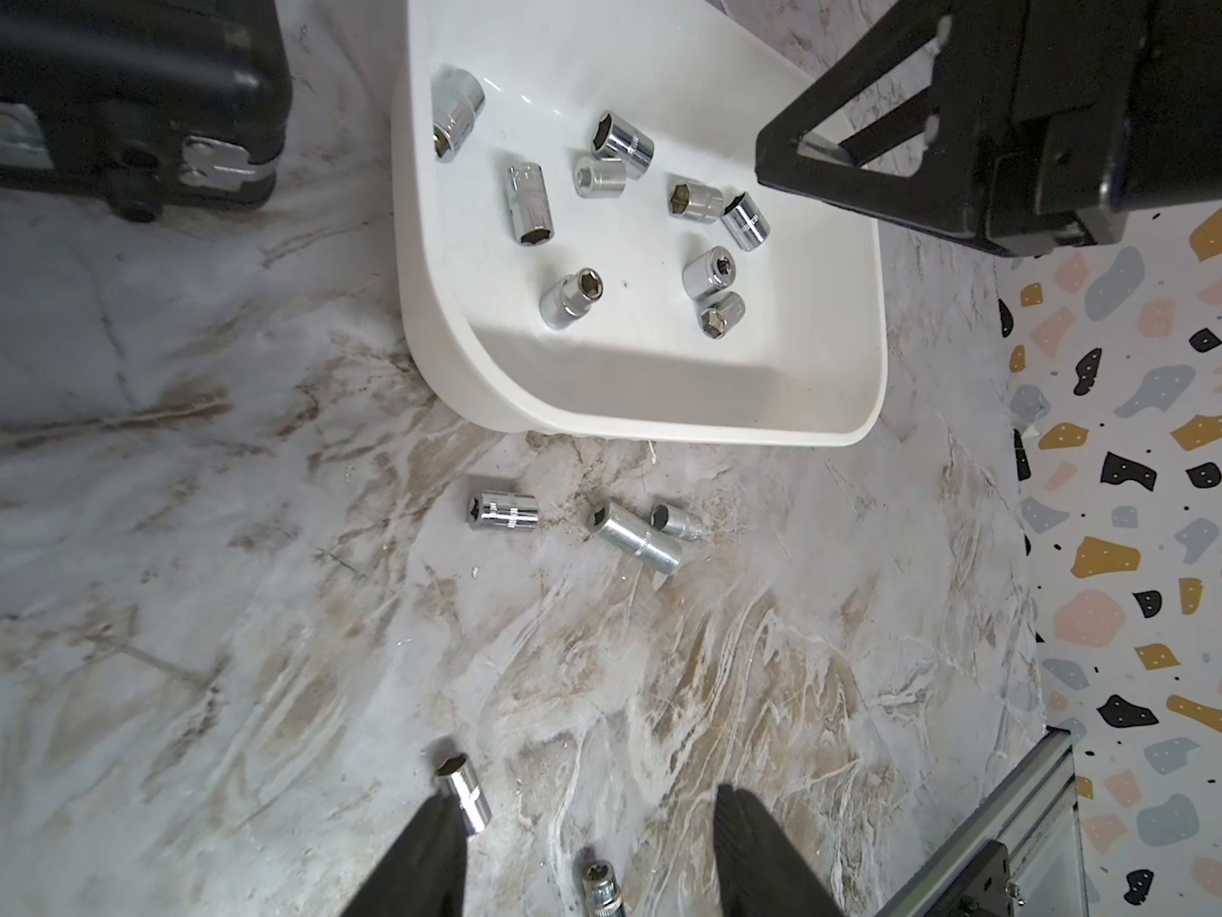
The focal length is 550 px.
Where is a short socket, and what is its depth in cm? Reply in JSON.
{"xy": [621, 140], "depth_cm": 25.1}
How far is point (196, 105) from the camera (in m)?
0.13
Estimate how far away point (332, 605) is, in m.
0.19
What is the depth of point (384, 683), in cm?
19.6
